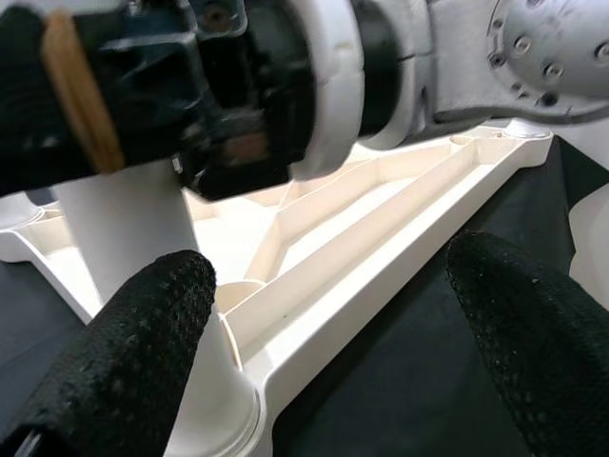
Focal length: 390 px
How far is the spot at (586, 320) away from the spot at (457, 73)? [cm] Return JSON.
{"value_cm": 7.6}

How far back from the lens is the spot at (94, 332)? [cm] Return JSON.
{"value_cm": 6.4}

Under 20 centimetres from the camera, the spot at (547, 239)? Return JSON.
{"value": false}

